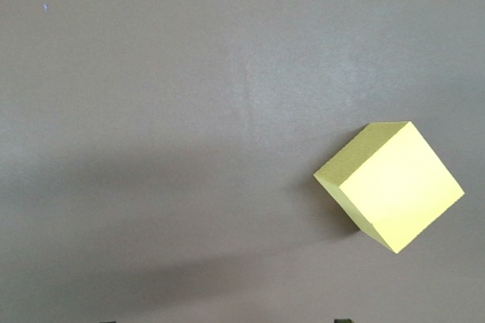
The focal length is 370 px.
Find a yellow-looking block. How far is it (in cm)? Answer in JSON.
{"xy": [390, 185], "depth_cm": 23.0}
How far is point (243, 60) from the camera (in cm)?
26.4
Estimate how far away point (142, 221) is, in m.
0.275
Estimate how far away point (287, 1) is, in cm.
26.1
